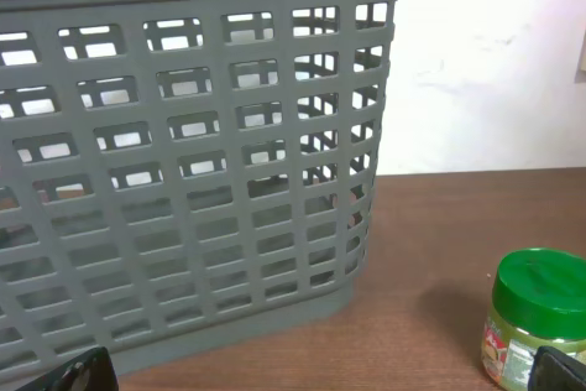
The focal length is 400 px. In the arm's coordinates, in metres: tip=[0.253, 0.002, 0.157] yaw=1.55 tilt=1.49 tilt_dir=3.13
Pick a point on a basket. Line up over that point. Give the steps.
Basket: at (157, 128)
Spot straight below the gripper: below the picture
Error right in the picture ≈ -0.087 m
Error up in the picture ≈ 0.139 m
Picture right, in the arm's axes = (cos(yaw), sin(yaw)) = (cos(1.55), sin(1.55)) = (0.021, 1.000)
Picture up, in the arm's axes = (-sin(yaw), cos(yaw)) = (-1.000, 0.021)
Move = error right * picture right + error up * picture up = -0.087 * (0.021, 1.000) + 0.139 * (-1.000, 0.021) = (-0.141, -0.084) m
Target = tip + move = (0.253, 0.002) + (-0.141, -0.084) = (0.112, -0.082) m
Length of the move = sqrt((-0.141)^2 + (-0.084)^2) = 0.164 m
Already lined up (within 0.02 m)? 0.164 >= 0.02, so no
